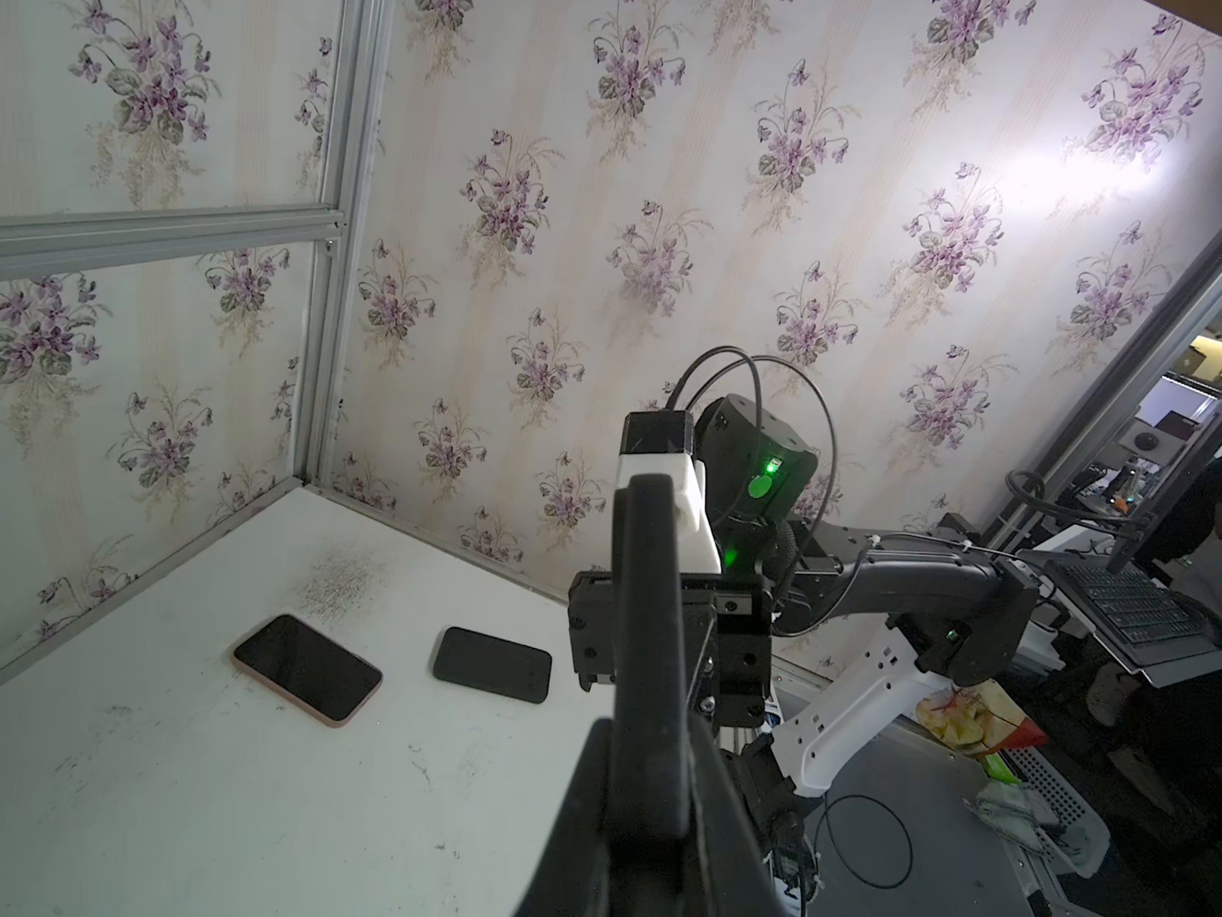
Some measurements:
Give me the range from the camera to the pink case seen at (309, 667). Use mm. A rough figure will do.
596 mm

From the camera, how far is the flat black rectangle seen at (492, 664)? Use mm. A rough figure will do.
697 mm

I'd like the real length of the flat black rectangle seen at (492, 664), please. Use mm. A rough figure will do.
154 mm

